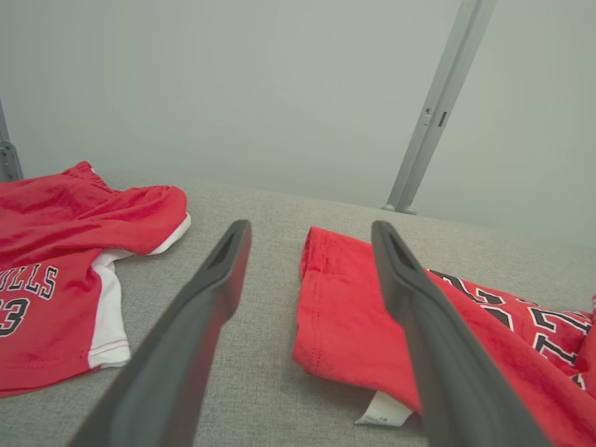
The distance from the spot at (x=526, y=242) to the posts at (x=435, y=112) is 36.5 cm.
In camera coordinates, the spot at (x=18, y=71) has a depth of 64.4 cm.
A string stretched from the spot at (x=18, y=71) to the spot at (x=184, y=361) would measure 91.7 cm.
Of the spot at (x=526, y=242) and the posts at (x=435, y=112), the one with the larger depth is the posts at (x=435, y=112).
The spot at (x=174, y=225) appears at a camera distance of 31.1 cm.
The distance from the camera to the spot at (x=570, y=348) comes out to 26.9 cm.
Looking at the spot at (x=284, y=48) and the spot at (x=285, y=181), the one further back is the spot at (x=285, y=181).
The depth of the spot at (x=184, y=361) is 6.3 cm.
